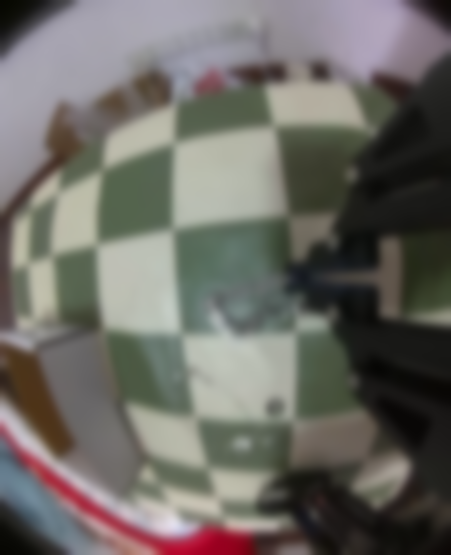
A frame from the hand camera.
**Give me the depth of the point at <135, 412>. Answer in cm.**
about 16.1 cm

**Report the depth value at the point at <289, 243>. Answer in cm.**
about 13.3 cm

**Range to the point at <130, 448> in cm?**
about 15.4 cm

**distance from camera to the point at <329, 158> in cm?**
about 12.5 cm

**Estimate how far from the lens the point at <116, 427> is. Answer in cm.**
about 14.8 cm

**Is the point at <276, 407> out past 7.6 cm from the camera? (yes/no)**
yes

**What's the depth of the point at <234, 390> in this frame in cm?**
about 14.3 cm

